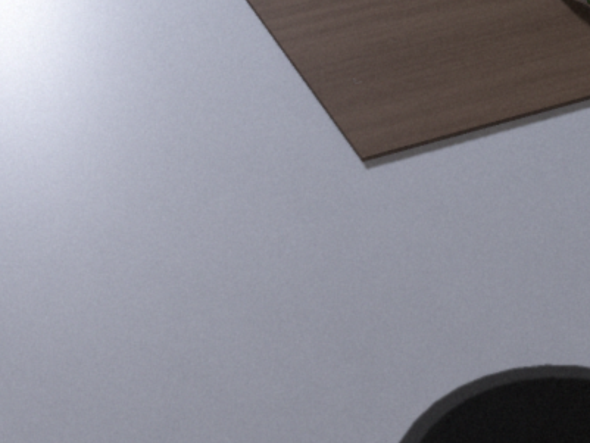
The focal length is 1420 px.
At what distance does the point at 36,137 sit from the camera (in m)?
0.46

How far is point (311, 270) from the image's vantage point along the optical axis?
41.8 cm

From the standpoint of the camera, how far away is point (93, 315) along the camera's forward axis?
40.4 cm

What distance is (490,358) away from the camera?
393 millimetres

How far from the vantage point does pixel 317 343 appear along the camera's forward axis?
39.7cm

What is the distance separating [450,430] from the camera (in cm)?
25.4
